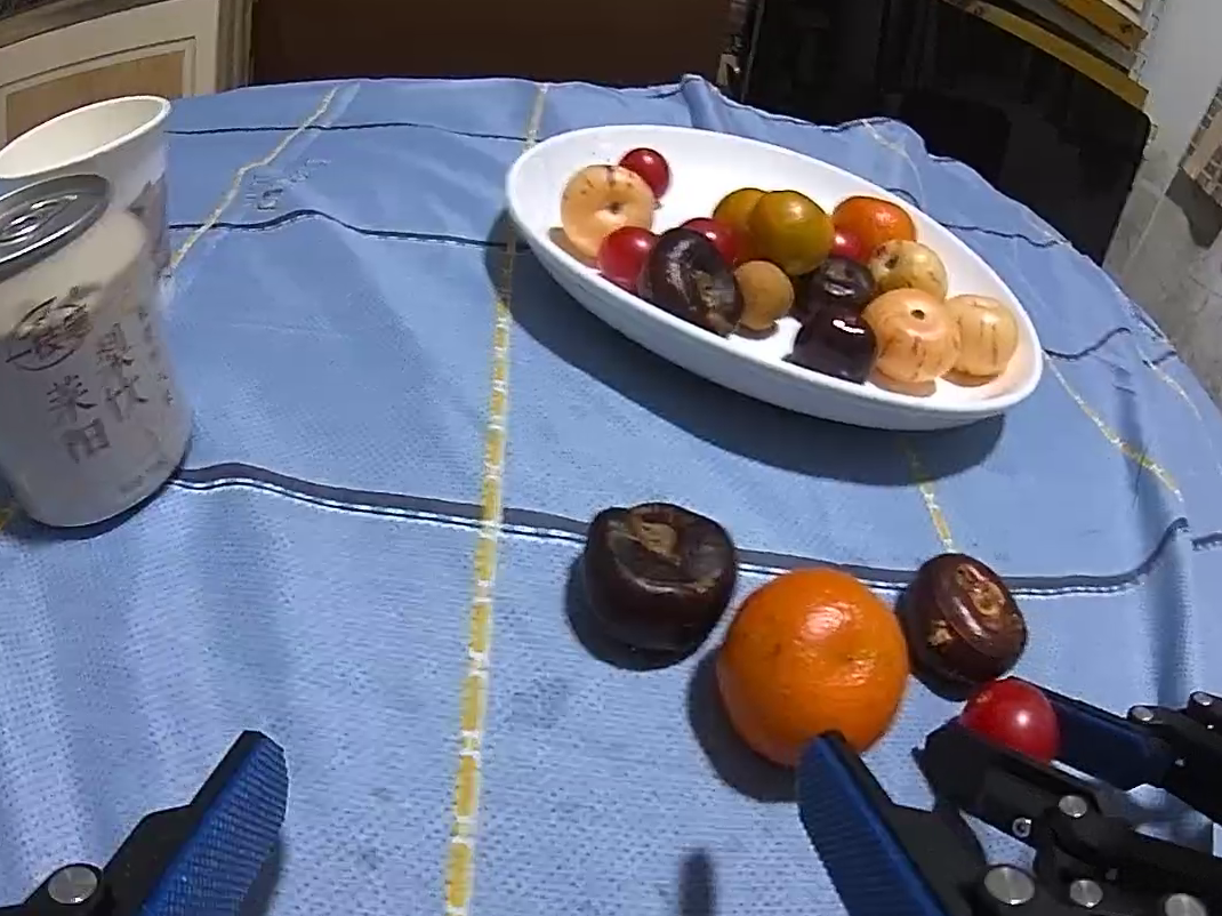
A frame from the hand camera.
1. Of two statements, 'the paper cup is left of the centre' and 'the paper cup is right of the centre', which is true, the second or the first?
The first
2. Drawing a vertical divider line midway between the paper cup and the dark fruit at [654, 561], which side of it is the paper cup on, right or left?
Left
